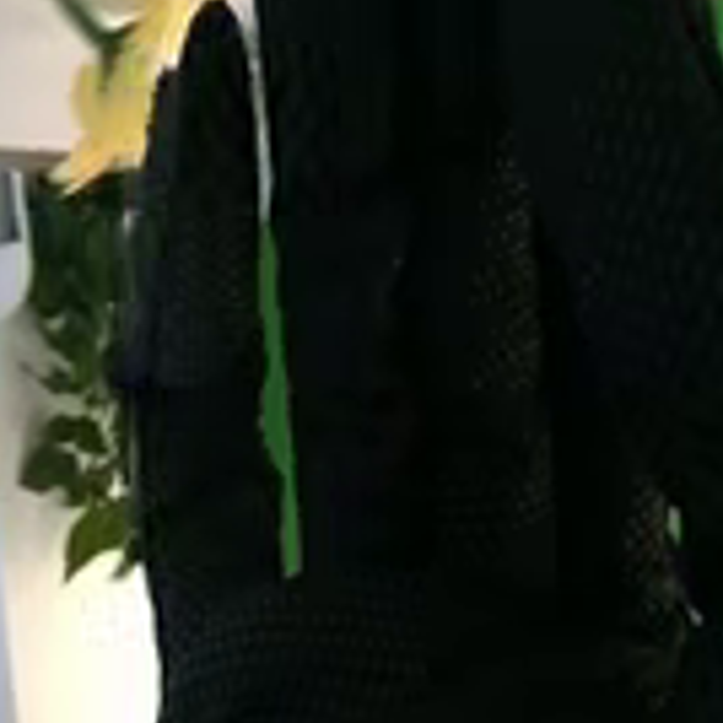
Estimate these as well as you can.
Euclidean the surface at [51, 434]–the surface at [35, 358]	0.7 feet
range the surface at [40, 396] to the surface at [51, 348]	0.6 feet
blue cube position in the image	No blue cube visible
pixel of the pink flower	Can't see any pink flower
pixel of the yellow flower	[132, 72]
